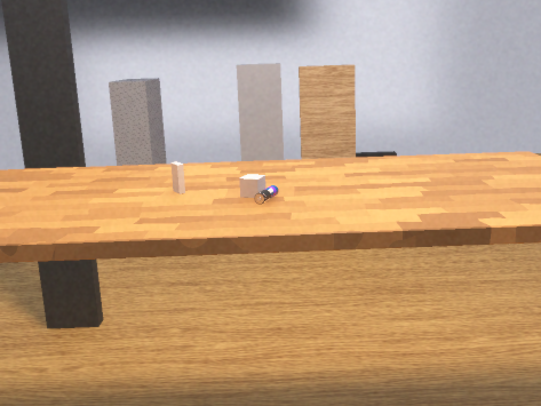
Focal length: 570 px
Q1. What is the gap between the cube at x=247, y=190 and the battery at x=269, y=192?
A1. Roughly 0.4 inches

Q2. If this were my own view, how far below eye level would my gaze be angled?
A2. Roughly 15 deg

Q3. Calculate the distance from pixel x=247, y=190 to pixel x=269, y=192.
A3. Roughly 2.1 inches

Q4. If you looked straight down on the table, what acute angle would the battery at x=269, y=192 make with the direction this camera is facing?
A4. Roughly 23 deg

